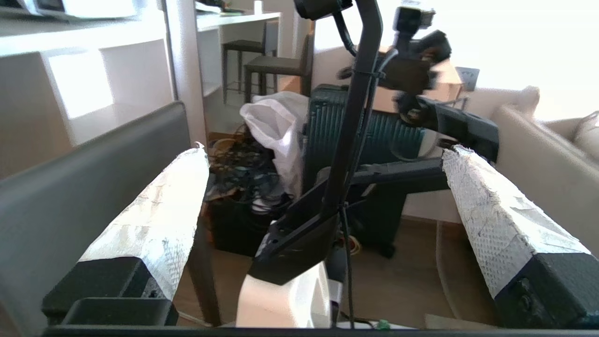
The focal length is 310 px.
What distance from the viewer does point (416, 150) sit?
45.57 inches

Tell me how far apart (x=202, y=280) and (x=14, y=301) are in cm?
46.2

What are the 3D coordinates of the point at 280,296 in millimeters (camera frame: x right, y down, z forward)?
(-23, 141, 338)

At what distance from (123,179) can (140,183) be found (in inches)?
1.35

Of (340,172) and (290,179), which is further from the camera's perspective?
(290,179)

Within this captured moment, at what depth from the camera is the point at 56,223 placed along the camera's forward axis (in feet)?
1.10

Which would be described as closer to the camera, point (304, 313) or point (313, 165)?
point (304, 313)

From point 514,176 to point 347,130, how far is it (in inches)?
46.48

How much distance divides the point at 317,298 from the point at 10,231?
0.38m

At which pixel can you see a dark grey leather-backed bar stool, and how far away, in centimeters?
[70, 187], 35.1 centimeters

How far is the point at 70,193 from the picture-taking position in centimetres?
35.1

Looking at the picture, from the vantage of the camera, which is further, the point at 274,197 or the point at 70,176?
the point at 274,197

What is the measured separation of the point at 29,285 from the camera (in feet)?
1.06

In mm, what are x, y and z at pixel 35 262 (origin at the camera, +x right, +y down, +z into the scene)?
(-288, 99, 321)

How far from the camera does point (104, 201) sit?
0.40 m

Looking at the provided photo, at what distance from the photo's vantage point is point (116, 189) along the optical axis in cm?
41.4

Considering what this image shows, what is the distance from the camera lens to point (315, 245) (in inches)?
12.27

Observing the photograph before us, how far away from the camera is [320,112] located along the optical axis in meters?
1.13
